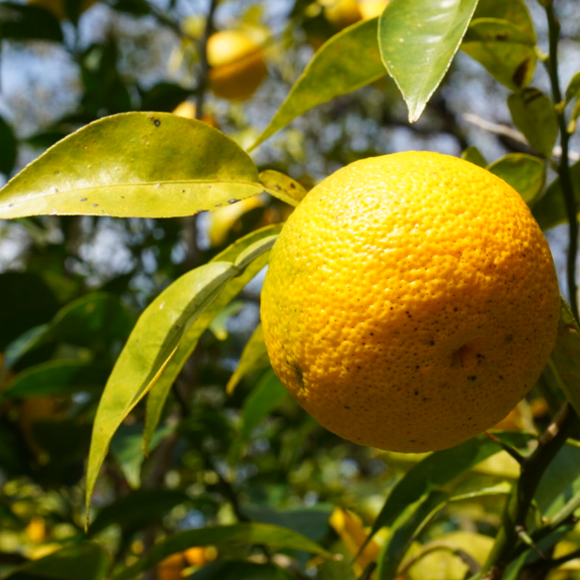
the yellow citrus fruit at (410, 301) width (real) (cm):
7
the dark green leaf at (130, 171) observed depth (cm):
30
camera-to-yellow citrus fruit at (410, 301) distance (cm):
29
